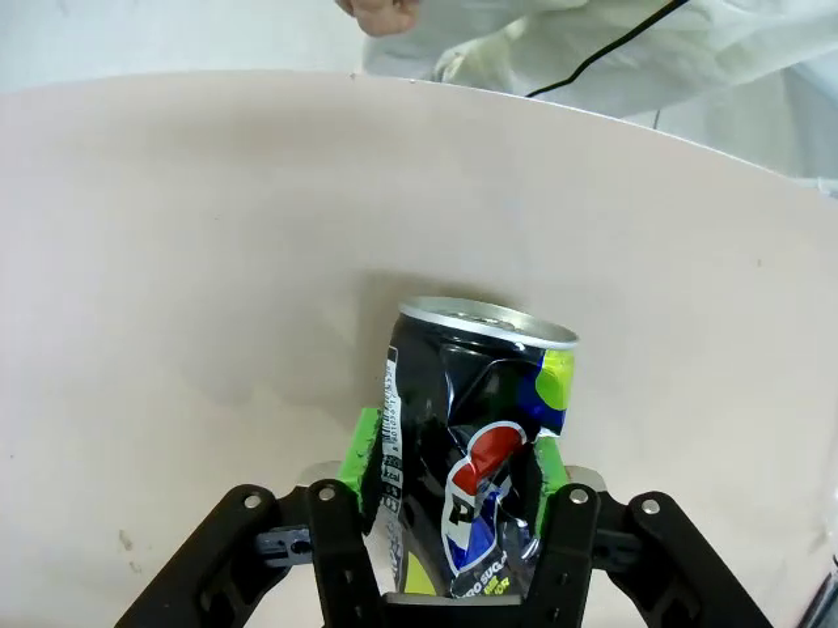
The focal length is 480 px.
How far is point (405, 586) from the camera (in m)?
0.137
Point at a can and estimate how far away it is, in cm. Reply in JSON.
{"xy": [478, 373], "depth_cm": 12.6}
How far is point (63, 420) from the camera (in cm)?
13.6
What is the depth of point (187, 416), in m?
0.146
